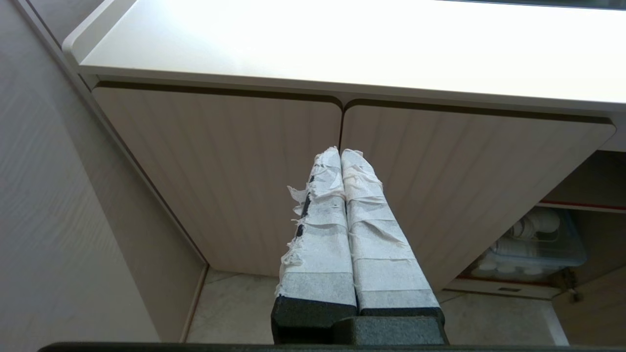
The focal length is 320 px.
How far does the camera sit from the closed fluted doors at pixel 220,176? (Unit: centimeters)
68.1
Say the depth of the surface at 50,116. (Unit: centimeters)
51.7
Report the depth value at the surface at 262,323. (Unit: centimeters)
112.6
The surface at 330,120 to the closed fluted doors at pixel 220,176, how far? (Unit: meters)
0.291
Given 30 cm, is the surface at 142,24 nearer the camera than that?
No.
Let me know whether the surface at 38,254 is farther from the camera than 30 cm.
Yes.
